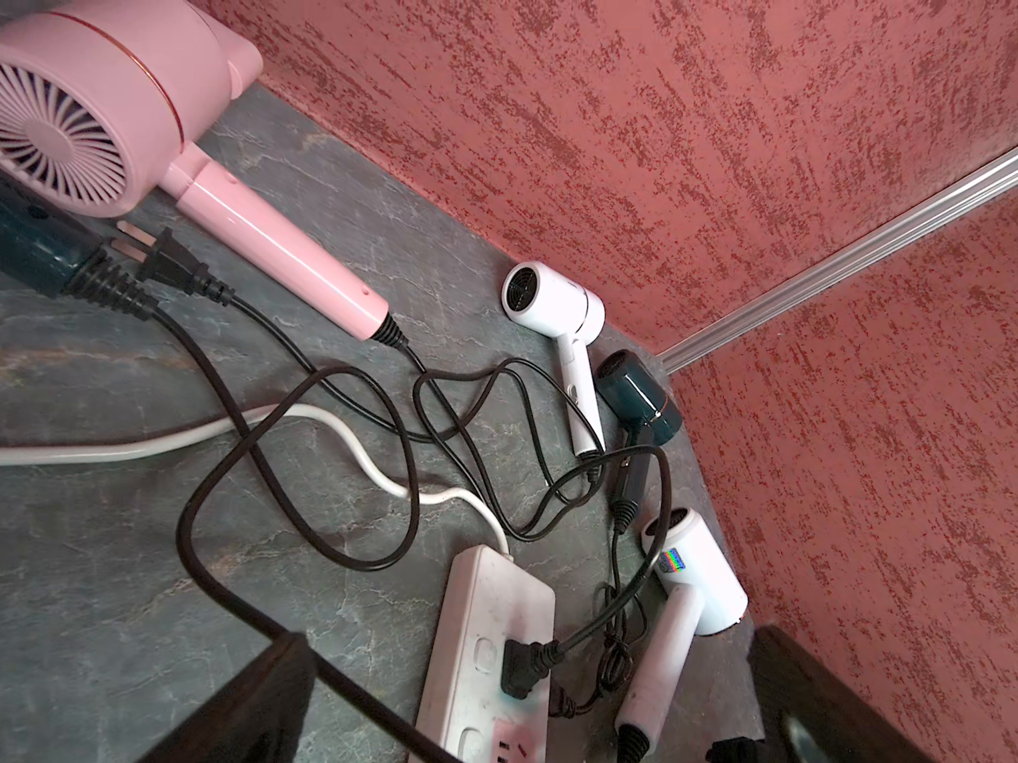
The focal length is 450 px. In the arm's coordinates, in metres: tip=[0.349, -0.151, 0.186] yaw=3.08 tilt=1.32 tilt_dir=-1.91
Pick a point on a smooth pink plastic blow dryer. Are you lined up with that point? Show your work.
Smooth pink plastic blow dryer: at (88, 93)
Going straight down, the gripper lands at: (215, 734)
Error right in the picture: about -0.157 m
Error up in the picture: about 0.188 m
Picture right, in the arm's axes = (cos(yaw), sin(yaw)) = (cos(3.08), sin(3.08)) = (-0.998, 0.062)
Picture up, in the arm's axes = (-sin(yaw), cos(yaw)) = (-0.062, -0.998)
Move = error right * picture right + error up * picture up = -0.157 * (-0.998, 0.062) + 0.188 * (-0.062, -0.998) = (0.145, -0.197) m
New position = tip + move = (0.349, -0.151) + (0.145, -0.197) = (0.494, -0.348) m
Length of the move = sqrt(0.145^2 + (-0.197)^2) = 0.245 m
Lined up (within 0.02 m)? 0.245 >= 0.02, so no
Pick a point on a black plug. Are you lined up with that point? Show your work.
Black plug: at (168, 265)
Going straight down, the gripper lands at: (215, 734)
Error right in the picture: about -0.107 m
Error up in the picture: about 0.174 m
Picture right, in the arm's axes = (cos(yaw), sin(yaw)) = (cos(3.08), sin(3.08)) = (-0.998, 0.062)
Picture up, in the arm's axes = (-sin(yaw), cos(yaw)) = (-0.062, -0.998)
Move = error right * picture right + error up * picture up = -0.107 * (-0.998, 0.062) + 0.174 * (-0.062, -0.998) = (0.096, -0.180) m
New position = tip + move = (0.349, -0.151) + (0.096, -0.180) = (0.445, -0.331) m
Length of the move = sqrt(0.096^2 + (-0.180)^2) = 0.204 m
Lined up (within 0.02 m)? 0.204 >= 0.02, so no
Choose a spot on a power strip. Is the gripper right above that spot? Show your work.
Power strip: at (488, 726)
Going straight down, the gripper lands at: (215, 734)
Error right in the picture: about 0.125 m
Error up in the picture: about 0.012 m
Picture right, in the arm's axes = (cos(yaw), sin(yaw)) = (cos(3.08), sin(3.08)) = (-0.998, 0.062)
Picture up, in the arm's axes = (-sin(yaw), cos(yaw)) = (-0.062, -0.998)
Move = error right * picture right + error up * picture up = 0.125 * (-0.998, 0.062) + 0.012 * (-0.062, -0.998) = (-0.125, -0.004) m
New position = tip + move = (0.349, -0.151) + (-0.125, -0.004) = (0.224, -0.155) m
Length of the move = sqrt((-0.125)^2 + (-0.004)^2) = 0.125 m
Lined up (within 0.02 m)? 0.125 >= 0.02, so no
